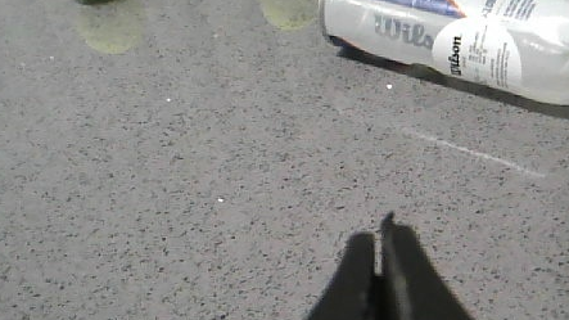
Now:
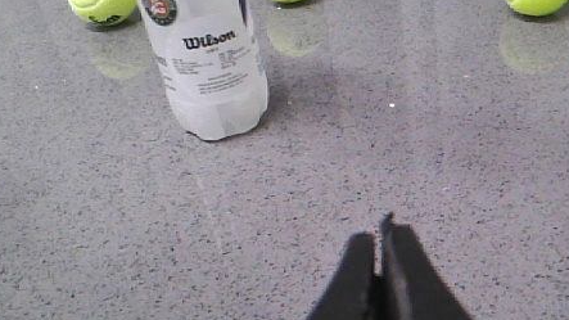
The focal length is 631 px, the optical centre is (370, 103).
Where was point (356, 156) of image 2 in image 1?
[352, 140]
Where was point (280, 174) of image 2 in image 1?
[275, 159]
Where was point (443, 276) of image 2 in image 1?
[442, 272]
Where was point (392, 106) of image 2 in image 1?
[389, 87]
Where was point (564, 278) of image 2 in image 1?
[565, 272]
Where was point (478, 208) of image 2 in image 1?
[477, 197]
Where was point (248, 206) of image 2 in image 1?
[241, 193]
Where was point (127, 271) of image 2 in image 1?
[118, 262]
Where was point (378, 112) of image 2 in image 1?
[375, 94]
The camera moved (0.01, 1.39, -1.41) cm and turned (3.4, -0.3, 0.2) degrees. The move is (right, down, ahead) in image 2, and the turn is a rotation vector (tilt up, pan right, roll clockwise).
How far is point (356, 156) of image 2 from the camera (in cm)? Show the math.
In image 1: (352, 140)
Lens distortion: small
Corrected for the turn = (352, 140) rotated by (-3.4, 0.3, -0.2) degrees = (355, 178)
Disparity in y = 178 − 156 = 22 px
Pixels from centre = 178 − 103 = 75 px
Depth = (focal length × move down − pixels from centre × move ahead) / disparity = (631 × 1.39 − 75 × (-1.41)) / 22 = (877.09 − (-105.75)) / 22 = 982.84 / 22 = 44.7 cm
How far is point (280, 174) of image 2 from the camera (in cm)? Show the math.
In image 1: (275, 159)
Lens distortion: small
Corrected for the turn = (275, 159) rotated by (-3.4, 0.3, -0.2) degrees = (278, 197)
Disparity in y = 197 − 174 = 23 px
Pixels from centre = 197 − 103 = 94 px
Depth = (focal length × move down − pixels from centre × move ahead) / disparity = (631 × 1.39 − 94 × (-1.41)) / 23 = (877.09 − (-132.54)) / 23 = 1009.63 / 23 = 43.9 cm
